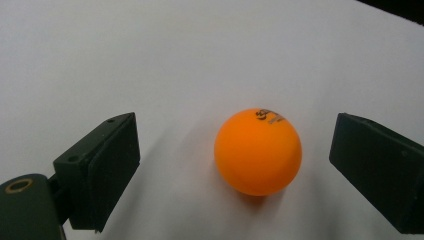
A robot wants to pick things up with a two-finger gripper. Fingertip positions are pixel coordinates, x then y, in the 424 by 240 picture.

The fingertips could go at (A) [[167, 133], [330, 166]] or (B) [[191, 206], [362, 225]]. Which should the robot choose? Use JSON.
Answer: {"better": "A", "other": "slips"}

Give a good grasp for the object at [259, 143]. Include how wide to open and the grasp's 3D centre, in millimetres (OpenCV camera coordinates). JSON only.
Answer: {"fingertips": [[203, 123], [297, 206]], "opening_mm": 62, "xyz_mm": [18, 21, 110]}

